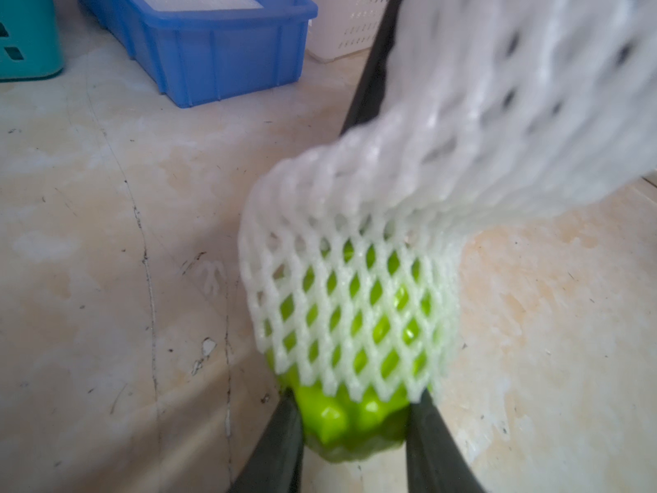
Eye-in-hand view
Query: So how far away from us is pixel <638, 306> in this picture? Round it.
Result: Approx. 21 cm
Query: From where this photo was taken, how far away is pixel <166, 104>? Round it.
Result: Approx. 22 cm
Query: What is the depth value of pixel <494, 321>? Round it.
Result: Approx. 17 cm
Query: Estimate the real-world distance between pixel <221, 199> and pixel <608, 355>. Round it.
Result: Approx. 28 cm
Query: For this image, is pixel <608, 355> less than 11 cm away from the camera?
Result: No
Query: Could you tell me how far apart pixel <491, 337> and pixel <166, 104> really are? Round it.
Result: Approx. 28 cm
